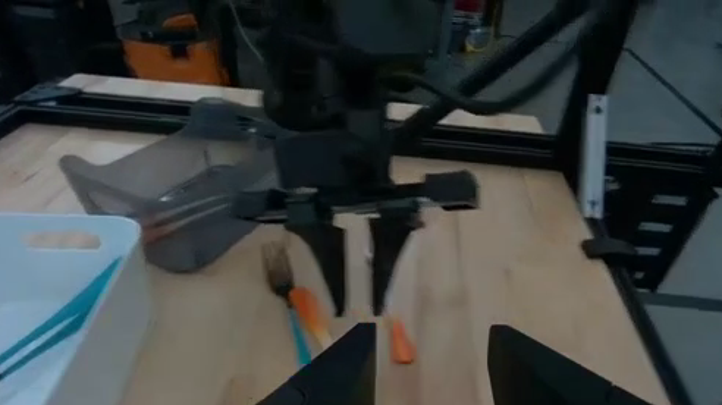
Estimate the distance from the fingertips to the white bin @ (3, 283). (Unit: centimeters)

Looks like 41cm.

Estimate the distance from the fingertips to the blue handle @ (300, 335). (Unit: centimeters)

Looks like 29cm.

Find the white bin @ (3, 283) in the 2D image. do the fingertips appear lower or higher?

In the 2D image, the fingertips appear lower than the white bin @ (3, 283).

